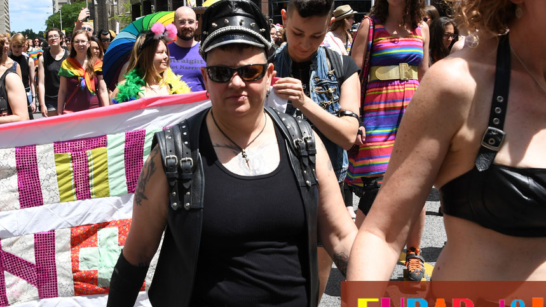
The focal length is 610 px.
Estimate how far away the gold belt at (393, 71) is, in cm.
468.8
